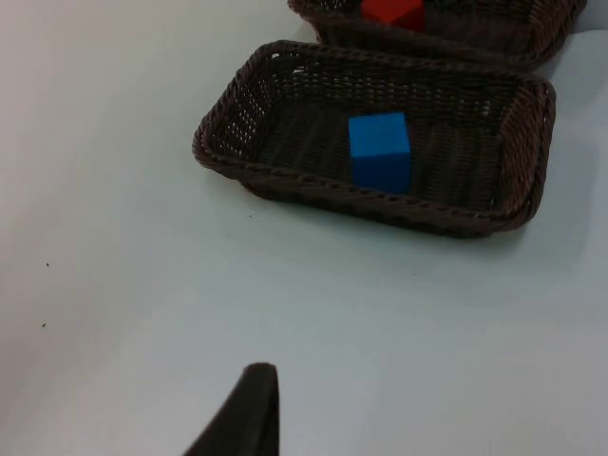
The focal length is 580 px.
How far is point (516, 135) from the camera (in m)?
0.529
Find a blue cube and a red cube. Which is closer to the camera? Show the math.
Blue cube: pixel (381, 154), depth ~ 48.2 cm
Red cube: pixel (402, 13), depth ~ 61.1 cm
Depths: 48.2 < 61.1
Closer to the camera: blue cube
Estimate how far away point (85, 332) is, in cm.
46.7
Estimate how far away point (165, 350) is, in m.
0.451
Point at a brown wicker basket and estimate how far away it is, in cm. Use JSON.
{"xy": [273, 135], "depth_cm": 58.2}
